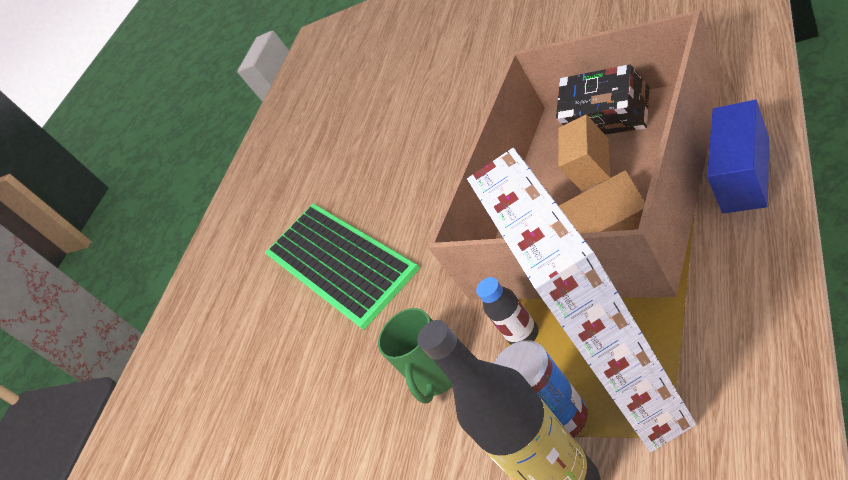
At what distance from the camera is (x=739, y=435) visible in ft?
2.615

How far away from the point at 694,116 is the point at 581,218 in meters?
0.199

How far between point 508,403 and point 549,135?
2.138 feet

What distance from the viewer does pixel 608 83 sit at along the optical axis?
113.8 centimetres

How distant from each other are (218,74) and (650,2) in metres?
3.384

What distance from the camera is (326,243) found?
1.374 metres

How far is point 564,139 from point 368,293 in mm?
384

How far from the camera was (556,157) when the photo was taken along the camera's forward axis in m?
1.224

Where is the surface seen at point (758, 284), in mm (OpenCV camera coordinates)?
(383, 51, 898)

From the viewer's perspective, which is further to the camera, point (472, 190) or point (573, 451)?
point (472, 190)

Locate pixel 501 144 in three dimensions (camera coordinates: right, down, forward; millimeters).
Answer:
(119, -147, 1205)

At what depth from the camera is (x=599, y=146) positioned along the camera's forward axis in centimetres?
108.0

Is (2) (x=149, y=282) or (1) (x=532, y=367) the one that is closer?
(1) (x=532, y=367)

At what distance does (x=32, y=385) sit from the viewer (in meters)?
3.150

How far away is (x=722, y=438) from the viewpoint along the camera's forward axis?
804 mm

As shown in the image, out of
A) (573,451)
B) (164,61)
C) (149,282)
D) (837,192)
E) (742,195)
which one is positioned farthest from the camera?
(164,61)

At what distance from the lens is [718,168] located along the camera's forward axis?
946 mm
